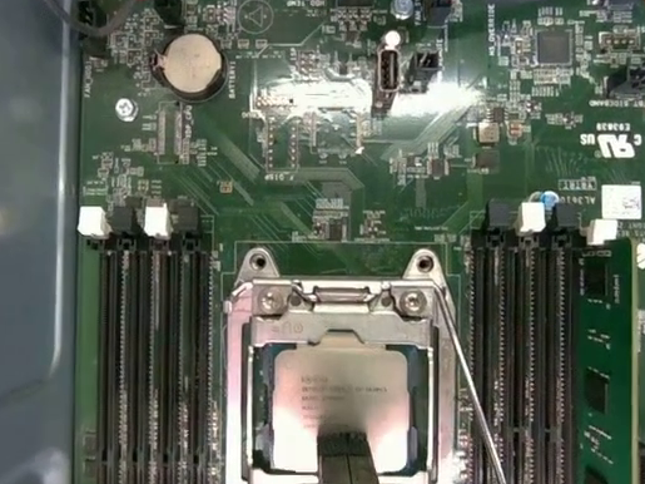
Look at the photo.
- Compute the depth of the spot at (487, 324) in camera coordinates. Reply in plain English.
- In this image, the depth of the spot at (487, 324) is roughly 164mm.
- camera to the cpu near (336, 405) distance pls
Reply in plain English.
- From the viewpoint of this photo, the cpu near (336, 405) is 158mm away.
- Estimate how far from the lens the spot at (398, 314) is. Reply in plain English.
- The depth at the spot at (398, 314) is 160mm.
